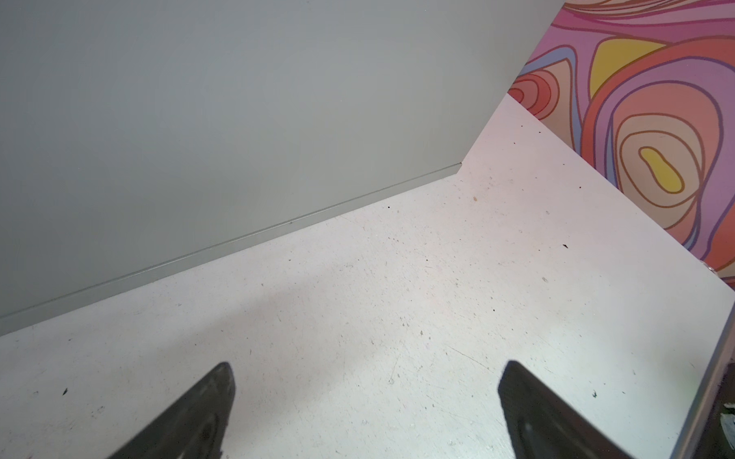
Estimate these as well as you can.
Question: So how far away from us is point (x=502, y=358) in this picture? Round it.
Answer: About 29 cm

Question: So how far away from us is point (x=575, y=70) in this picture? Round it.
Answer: About 56 cm

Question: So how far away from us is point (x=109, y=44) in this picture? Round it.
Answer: About 12 cm

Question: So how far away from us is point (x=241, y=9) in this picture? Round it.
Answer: About 13 cm

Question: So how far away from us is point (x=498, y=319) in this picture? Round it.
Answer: About 31 cm

